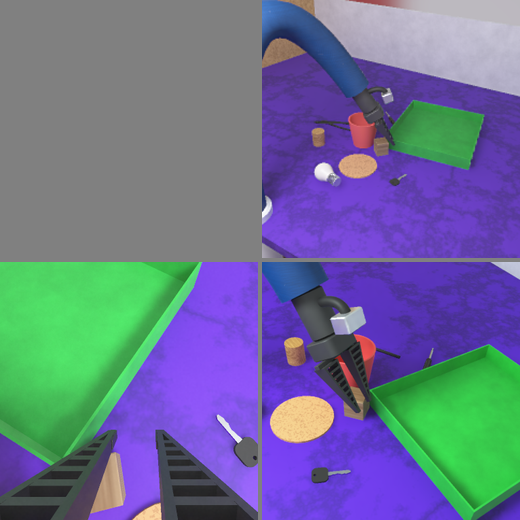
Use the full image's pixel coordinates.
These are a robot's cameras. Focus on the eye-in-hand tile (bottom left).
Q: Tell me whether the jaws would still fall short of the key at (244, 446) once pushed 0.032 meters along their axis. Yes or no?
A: Yes.
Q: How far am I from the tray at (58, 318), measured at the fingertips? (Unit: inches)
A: The tray at (58, 318) is 6.8 inches away.
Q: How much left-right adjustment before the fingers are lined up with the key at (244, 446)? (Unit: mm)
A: 99 millimeters right.
